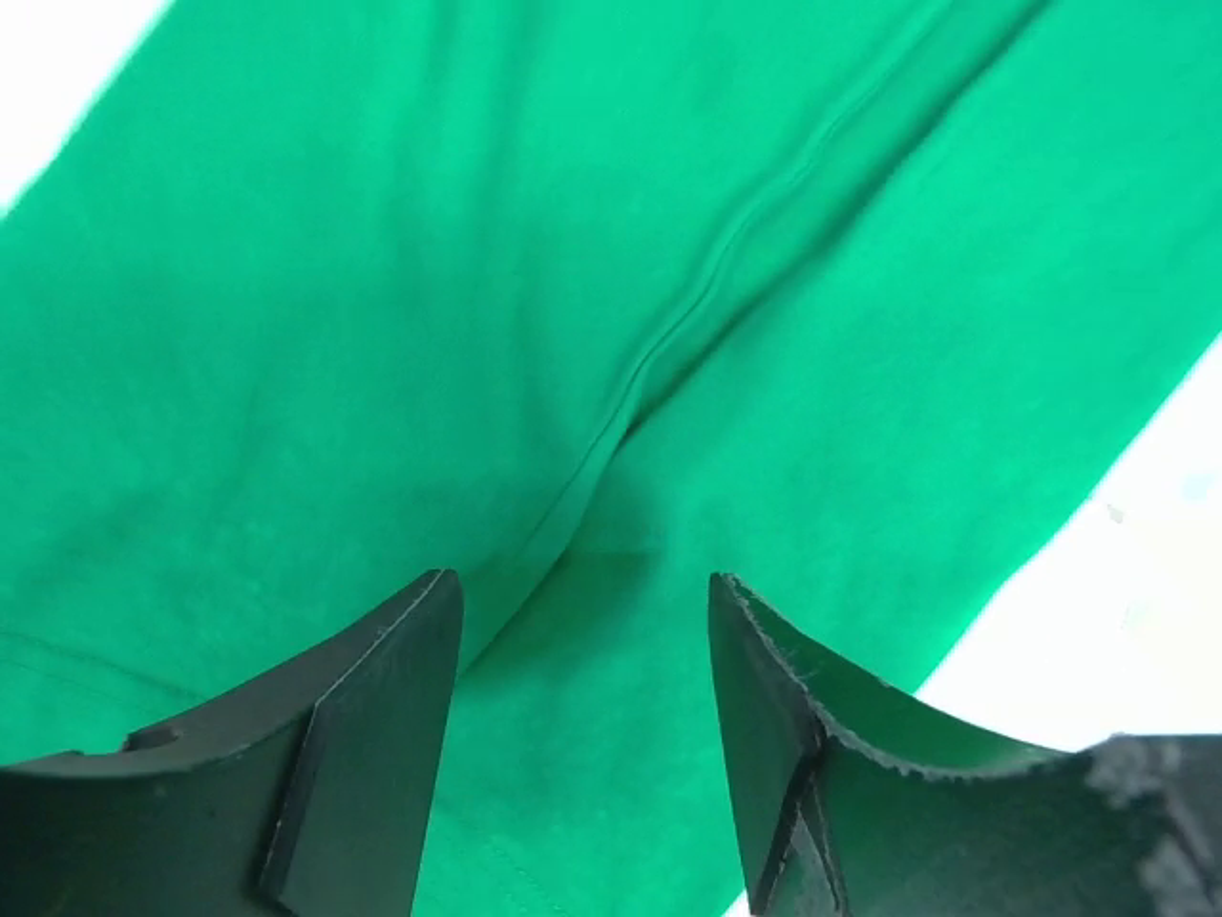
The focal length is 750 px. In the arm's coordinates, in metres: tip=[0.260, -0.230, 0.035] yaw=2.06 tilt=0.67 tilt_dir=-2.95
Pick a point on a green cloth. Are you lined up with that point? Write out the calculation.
Green cloth: at (583, 304)
Spot straight below the gripper: (562, 550)
Error right in the picture ≈ 0.005 m
Error up in the picture ≈ 0.055 m
Picture right, in the arm's axes = (cos(yaw), sin(yaw)) = (cos(2.06), sin(2.06)) = (-0.470, 0.883)
Picture up, in the arm's axes = (-sin(yaw), cos(yaw)) = (-0.883, -0.470)
Move = error right · picture right + error up · picture up = 0.005 · (-0.470, 0.883) + 0.055 · (-0.883, -0.470) = (-0.051, -0.021) m
Target = tip + move = (0.260, -0.230) + (-0.051, -0.021) = (0.209, -0.251) m
Distance to move = √((-0.051)² + (-0.021)²) = 0.055 m
Lined up (within 0.02 m)? 0.055 ≥ 0.02, so no
